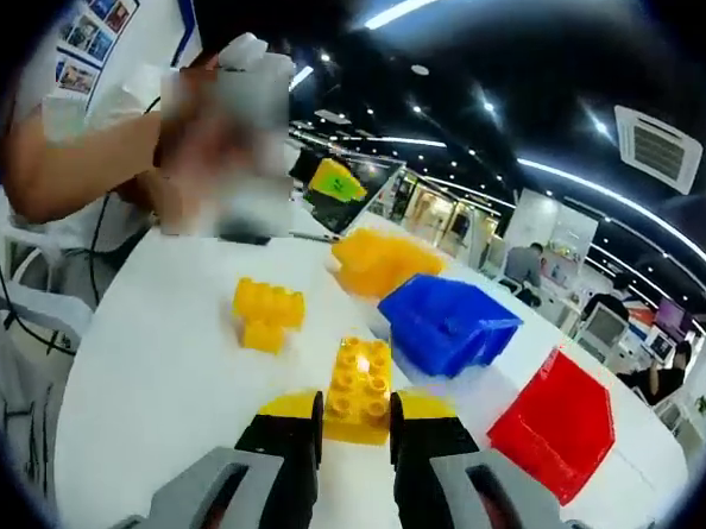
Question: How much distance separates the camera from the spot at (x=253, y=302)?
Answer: roughly 0.197 meters

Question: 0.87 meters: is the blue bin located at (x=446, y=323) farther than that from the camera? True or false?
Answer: false

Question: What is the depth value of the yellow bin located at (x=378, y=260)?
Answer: roughly 0.368 meters

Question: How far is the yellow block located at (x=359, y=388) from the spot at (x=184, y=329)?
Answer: roughly 0.162 meters

